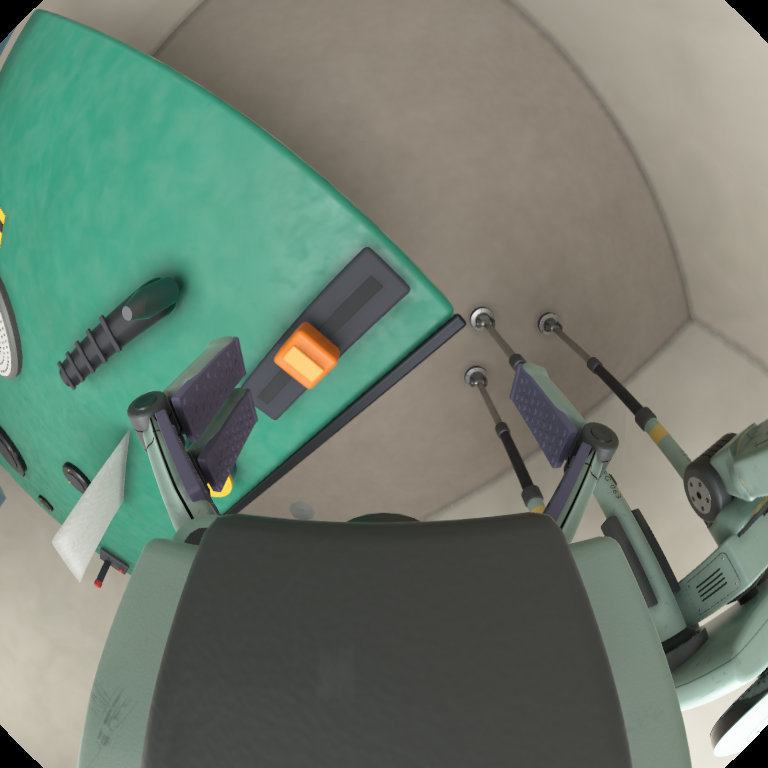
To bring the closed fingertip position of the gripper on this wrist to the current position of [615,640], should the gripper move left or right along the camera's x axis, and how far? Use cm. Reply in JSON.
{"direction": "right", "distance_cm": 3.3}

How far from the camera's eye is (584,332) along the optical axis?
114.8 cm

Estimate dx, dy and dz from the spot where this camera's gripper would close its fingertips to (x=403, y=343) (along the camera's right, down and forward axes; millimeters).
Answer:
(25, -48, 245)

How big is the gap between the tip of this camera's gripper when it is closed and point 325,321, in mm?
226

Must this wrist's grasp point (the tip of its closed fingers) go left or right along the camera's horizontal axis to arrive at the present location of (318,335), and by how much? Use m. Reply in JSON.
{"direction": "left", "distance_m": 0.070}

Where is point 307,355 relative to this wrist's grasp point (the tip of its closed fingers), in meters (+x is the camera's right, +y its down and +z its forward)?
(-0.078, -0.028, 0.182)

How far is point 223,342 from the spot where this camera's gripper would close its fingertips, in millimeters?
68

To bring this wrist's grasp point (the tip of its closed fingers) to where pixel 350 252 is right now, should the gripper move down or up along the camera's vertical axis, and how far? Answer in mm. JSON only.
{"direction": "up", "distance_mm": 143}

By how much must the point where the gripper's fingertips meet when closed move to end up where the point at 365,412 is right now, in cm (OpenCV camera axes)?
(-8.0, 12.7, 121.9)

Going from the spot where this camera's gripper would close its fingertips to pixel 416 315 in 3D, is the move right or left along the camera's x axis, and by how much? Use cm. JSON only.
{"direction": "right", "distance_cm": 4.0}

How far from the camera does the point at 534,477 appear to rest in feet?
4.637

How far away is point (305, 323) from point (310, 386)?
7.0 cm

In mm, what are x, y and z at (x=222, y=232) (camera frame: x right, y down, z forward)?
(-188, -177, 297)

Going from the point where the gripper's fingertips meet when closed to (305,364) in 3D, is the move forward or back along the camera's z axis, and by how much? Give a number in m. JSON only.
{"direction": "forward", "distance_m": 0.184}

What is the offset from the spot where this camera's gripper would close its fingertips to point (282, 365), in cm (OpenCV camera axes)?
(-10.9, -1.9, 19.1)

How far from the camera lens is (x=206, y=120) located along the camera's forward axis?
0.220 m

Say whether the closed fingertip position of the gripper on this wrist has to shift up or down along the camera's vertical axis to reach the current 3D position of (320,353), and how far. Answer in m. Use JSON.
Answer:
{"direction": "up", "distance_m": 0.030}

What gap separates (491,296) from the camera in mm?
1080

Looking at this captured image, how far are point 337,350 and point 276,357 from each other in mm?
68

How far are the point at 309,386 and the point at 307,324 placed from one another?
0.069m
